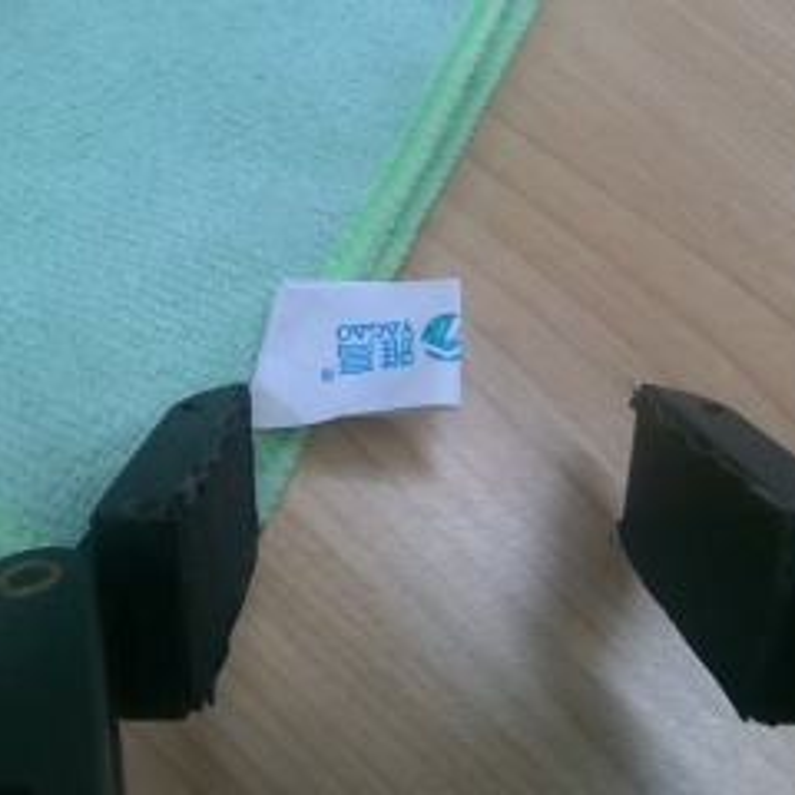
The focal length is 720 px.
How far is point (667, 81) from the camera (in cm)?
14.7
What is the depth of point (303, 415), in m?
0.101
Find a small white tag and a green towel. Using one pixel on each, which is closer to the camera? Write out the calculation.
Small white tag: at (362, 342), depth ≈ 9.5 cm
Green towel: at (11, 190), depth ≈ 12.7 cm
Depths: 9.5 < 12.7
Closer: small white tag
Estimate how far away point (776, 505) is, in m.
0.065
